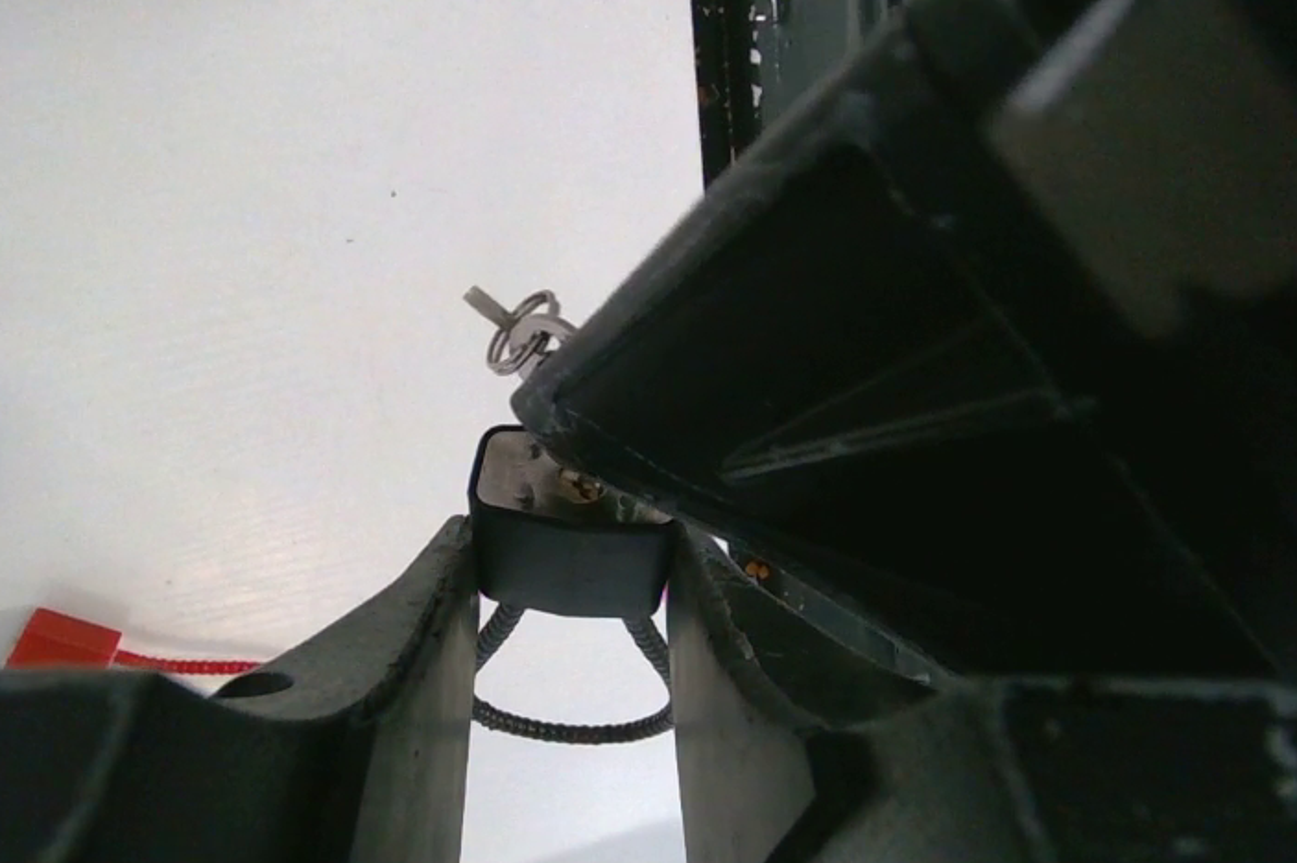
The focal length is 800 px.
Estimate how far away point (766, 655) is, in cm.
8.3
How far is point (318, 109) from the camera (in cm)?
26.3
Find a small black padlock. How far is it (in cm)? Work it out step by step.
Pixel: (571, 539)
Edges: (470, 504), (670, 555)
Span in the image = √((670 - 470)² + (555 - 504)²) = 206 px
Real span ≈ 3.2 cm
Distance = focal length · real span / span in the image = 800 · 3.2 / 206 = 12.4 cm
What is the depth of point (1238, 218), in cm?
4.0
